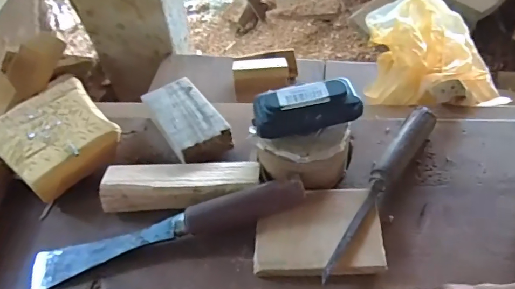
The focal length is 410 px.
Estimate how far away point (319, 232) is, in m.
0.40
